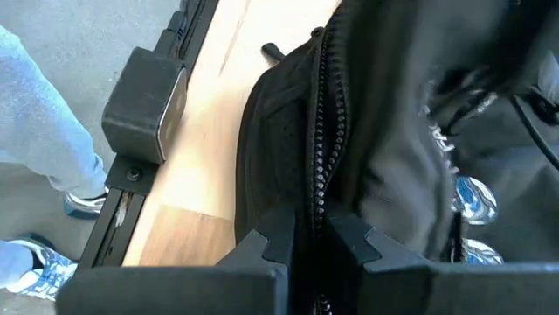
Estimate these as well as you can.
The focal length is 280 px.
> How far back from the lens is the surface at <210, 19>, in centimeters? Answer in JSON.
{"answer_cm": 22.5}
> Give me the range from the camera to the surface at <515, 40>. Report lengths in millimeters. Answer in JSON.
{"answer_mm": 121}
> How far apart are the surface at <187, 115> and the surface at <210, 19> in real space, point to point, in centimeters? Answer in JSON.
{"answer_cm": 8.9}
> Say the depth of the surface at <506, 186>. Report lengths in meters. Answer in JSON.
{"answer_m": 0.222}
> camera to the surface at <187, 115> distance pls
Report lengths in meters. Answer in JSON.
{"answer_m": 0.193}
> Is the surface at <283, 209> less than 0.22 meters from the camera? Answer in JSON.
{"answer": true}
